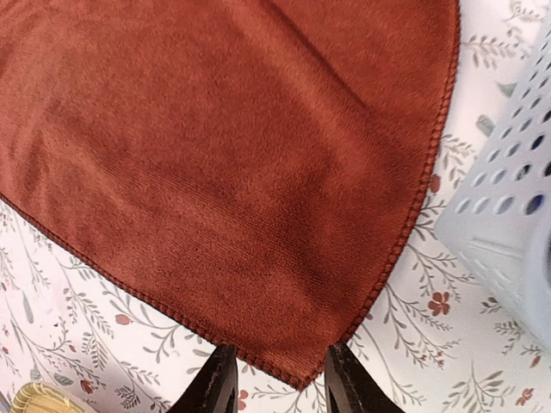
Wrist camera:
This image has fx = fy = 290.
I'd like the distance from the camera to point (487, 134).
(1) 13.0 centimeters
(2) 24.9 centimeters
(1) 13.0 centimeters

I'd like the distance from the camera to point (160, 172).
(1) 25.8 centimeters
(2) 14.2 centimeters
(2) 14.2 centimeters

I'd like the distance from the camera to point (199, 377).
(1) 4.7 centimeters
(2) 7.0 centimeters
(2) 7.0 centimeters

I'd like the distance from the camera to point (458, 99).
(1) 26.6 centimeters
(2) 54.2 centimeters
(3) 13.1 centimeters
(3) 13.1 centimeters

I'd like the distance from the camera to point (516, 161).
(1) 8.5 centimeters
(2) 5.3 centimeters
(1) 8.5 centimeters

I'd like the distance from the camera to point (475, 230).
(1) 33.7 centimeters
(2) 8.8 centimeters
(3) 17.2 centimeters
(2) 8.8 centimeters

